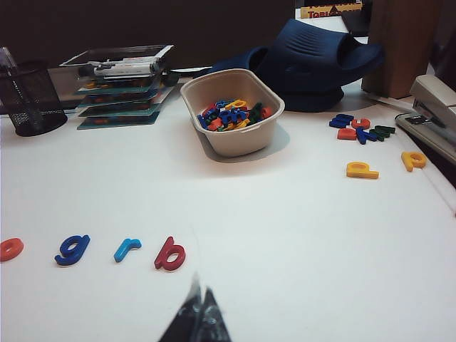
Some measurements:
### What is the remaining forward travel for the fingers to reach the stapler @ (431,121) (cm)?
32.1 cm.

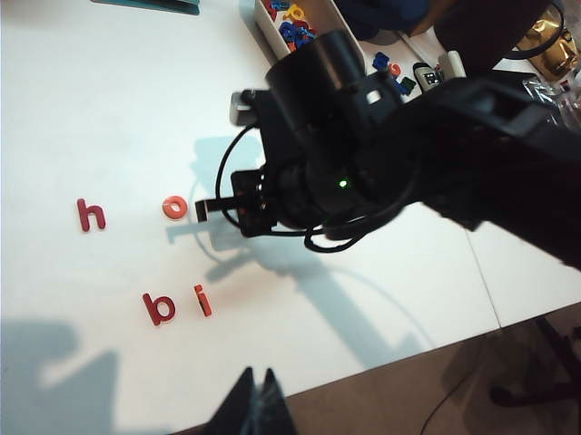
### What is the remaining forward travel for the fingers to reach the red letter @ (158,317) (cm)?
23.0 cm.

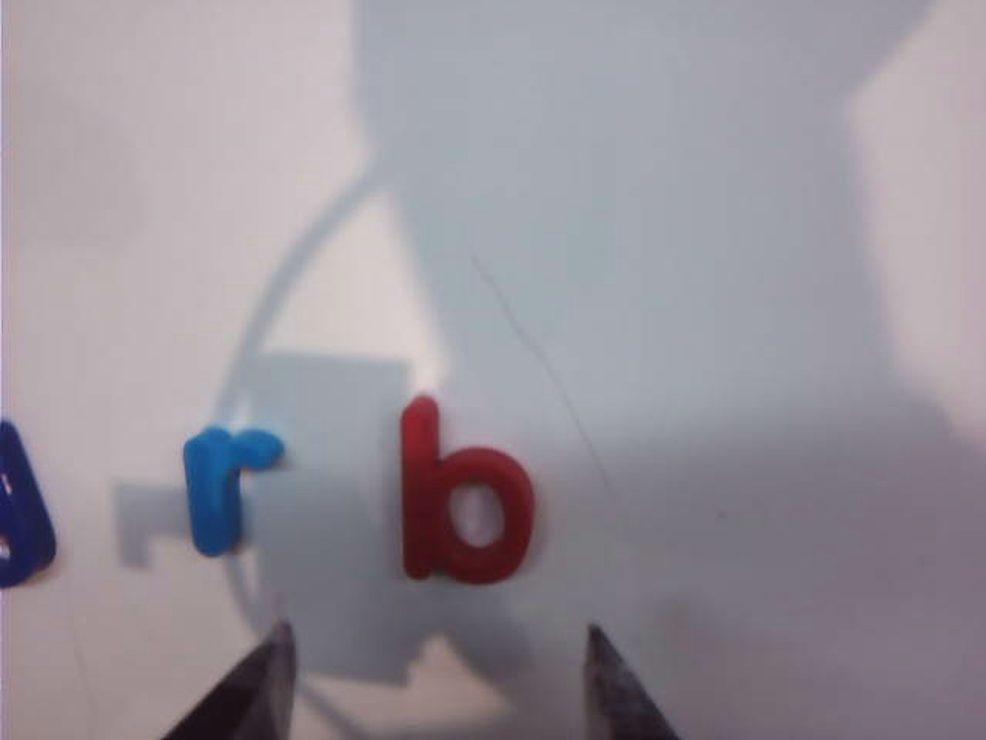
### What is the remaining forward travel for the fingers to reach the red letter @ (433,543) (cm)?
2.8 cm.

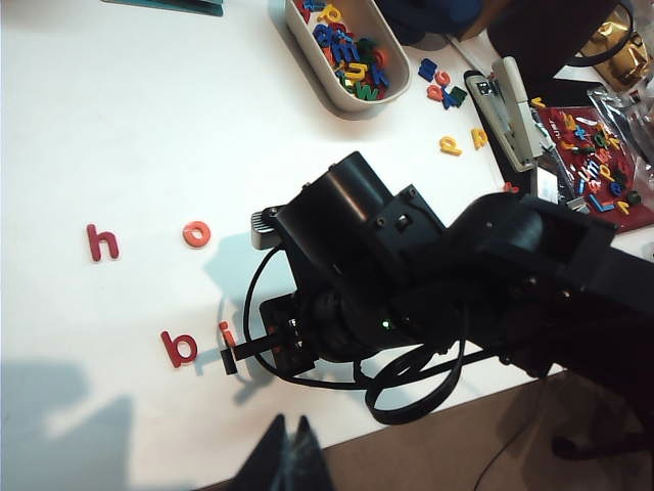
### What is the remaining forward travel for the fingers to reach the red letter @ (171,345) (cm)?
23.6 cm.

